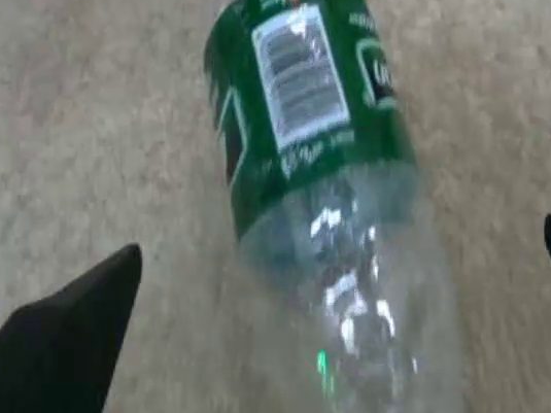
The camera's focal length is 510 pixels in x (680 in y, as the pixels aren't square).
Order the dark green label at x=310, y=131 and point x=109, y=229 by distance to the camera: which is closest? the dark green label at x=310, y=131
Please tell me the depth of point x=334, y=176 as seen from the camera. around 13.4 cm
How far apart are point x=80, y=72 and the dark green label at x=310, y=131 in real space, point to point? around 13.2 cm
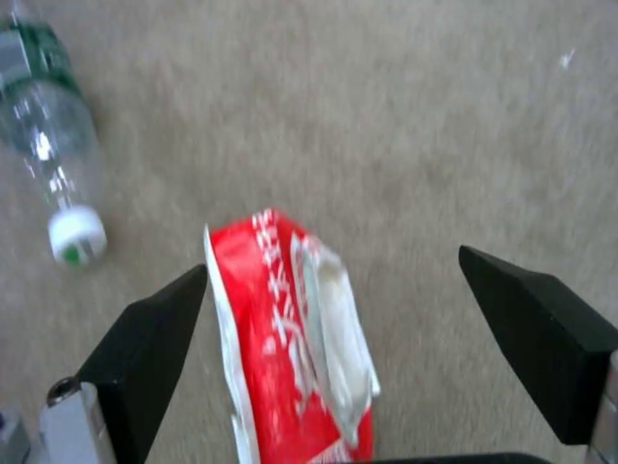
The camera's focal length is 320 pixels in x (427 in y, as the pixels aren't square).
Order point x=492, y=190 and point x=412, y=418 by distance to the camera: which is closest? point x=412, y=418
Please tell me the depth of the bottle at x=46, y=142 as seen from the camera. around 23.5 cm
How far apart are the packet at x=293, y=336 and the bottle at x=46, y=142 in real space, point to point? around 21.5 cm
